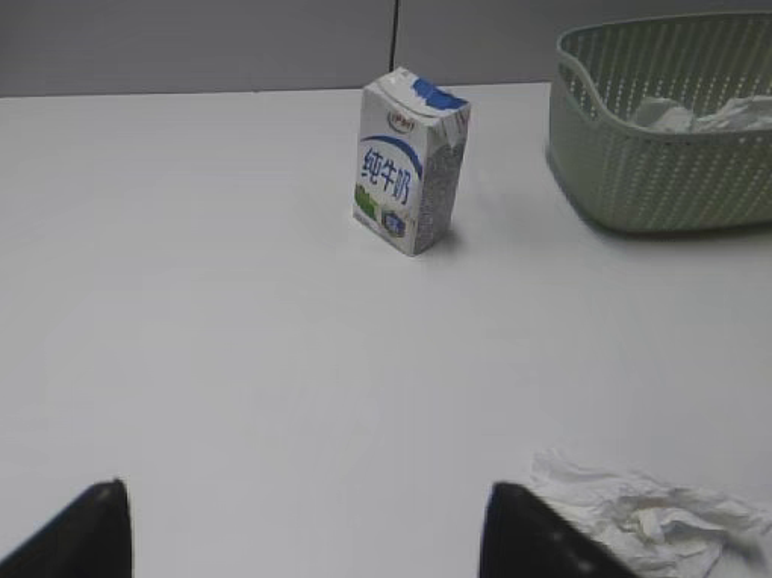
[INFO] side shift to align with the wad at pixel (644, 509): Right by 16.8 centimeters.
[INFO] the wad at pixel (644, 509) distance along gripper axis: 21.4 centimeters.
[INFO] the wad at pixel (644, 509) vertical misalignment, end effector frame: Down by 13.2 centimeters.
